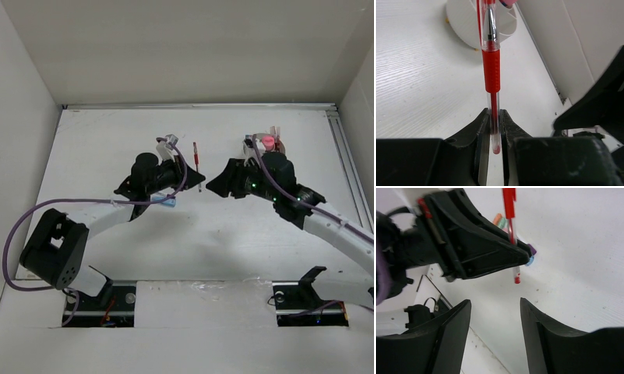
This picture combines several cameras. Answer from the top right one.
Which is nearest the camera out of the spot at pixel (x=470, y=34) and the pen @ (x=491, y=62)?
the pen @ (x=491, y=62)
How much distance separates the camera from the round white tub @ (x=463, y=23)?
about 295 mm
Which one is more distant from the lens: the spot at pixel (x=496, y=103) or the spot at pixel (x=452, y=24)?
the spot at pixel (x=452, y=24)
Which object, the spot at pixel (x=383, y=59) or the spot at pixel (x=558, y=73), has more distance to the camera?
the spot at pixel (x=558, y=73)
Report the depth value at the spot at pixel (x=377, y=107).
about 211 mm
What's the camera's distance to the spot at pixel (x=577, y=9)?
about 552 mm
